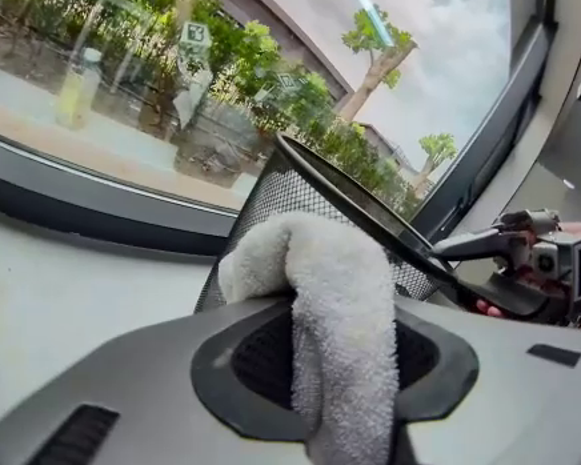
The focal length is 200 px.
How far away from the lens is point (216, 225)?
1.266 ft

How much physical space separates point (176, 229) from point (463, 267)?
1986mm

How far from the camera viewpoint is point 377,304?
7.6cm

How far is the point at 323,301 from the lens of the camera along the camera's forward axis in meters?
0.077

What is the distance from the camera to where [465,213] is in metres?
1.325

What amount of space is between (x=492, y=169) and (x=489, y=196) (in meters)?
0.232

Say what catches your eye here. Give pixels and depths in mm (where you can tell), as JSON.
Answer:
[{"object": "cloth", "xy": [339, 309], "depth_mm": 77}, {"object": "bin", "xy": [259, 209]}]

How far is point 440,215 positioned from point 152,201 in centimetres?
117.4

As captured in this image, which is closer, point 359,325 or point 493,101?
point 359,325

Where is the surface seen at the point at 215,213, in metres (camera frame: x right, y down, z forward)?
(-0.155, -0.035, 0.411)

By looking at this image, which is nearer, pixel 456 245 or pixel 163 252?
pixel 456 245

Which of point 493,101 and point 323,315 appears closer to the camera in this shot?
point 323,315

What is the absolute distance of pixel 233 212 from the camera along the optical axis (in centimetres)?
45.9

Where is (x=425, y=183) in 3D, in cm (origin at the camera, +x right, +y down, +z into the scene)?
(65.8, -22.7, 82.5)

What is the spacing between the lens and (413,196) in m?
0.856

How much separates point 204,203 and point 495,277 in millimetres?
498

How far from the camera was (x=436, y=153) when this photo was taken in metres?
0.715

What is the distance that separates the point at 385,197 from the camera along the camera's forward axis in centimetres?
78.6
